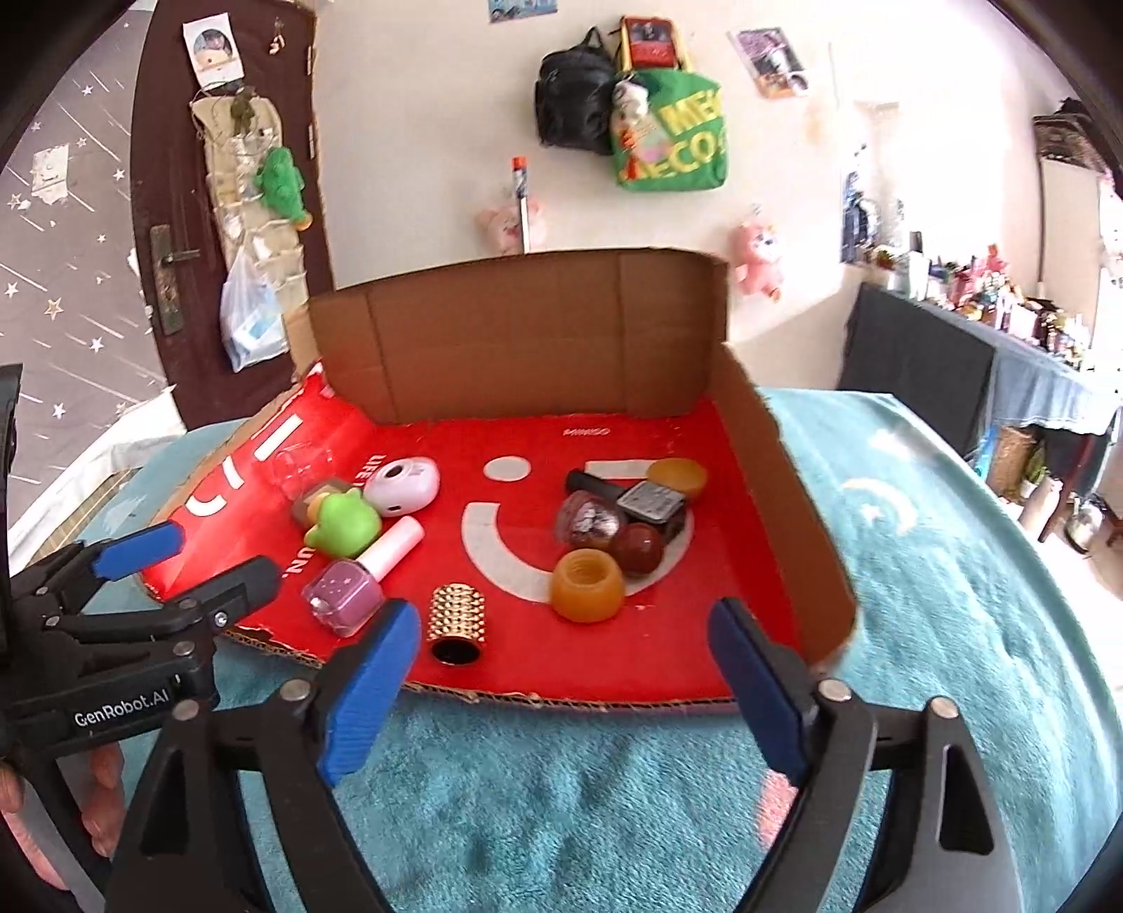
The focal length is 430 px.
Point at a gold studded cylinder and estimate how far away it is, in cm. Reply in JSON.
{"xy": [454, 638], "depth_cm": 16.7}
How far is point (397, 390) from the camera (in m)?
0.366
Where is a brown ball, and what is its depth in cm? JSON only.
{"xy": [637, 550], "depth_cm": 20.4}
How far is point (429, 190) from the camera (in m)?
1.069
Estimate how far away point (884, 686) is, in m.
0.141
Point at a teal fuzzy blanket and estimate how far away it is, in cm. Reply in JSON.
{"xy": [481, 806], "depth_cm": 12.7}
